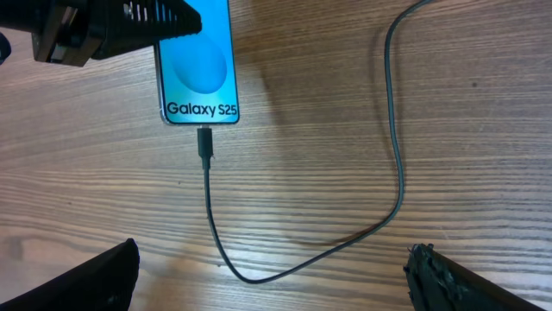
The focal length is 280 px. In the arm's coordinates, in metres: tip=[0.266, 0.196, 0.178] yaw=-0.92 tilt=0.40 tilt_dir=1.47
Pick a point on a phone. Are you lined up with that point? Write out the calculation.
Phone: pixel (194, 56)
Where the gripper would land: (331, 160)
Offset right in the image: about -0.104 m
Offset up in the image: about 0.091 m
Image right, in the arm's axes = (cos(yaw), sin(yaw)) = (cos(-0.92), sin(-0.92)) = (0.606, -0.796)
Image up, in the arm's axes = (-sin(yaw), cos(yaw)) = (0.796, 0.606)
Move = offset right * image right + offset up * image up = -0.104 * (0.606, -0.796) + 0.091 * (0.796, 0.606) = (0.009, 0.138) m
New position = tip + move = (0.266, 0.196) + (0.009, 0.138) = (0.275, 0.334) m
Distance to move = sqrt(0.009^2 + 0.138^2) = 0.138 m
Lined up (within 0.02 m)? 0.138 >= 0.02, so no
